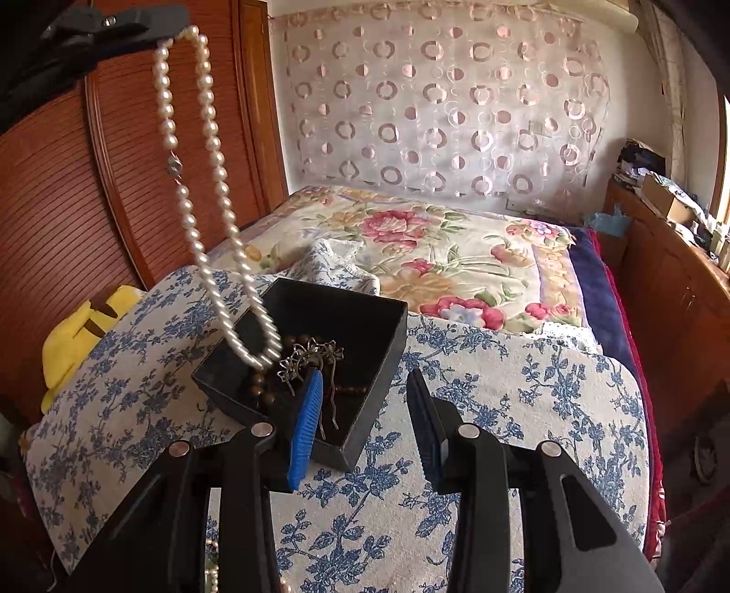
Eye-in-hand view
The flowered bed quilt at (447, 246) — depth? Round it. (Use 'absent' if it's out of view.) 0.95 metres
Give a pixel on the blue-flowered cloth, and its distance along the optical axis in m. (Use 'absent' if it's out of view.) (502, 410), 0.20 metres
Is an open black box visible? Yep
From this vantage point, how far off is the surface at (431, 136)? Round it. 1.60 metres
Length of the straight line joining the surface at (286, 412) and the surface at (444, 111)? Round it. 1.97 metres
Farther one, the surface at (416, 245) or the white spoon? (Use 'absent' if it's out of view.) absent
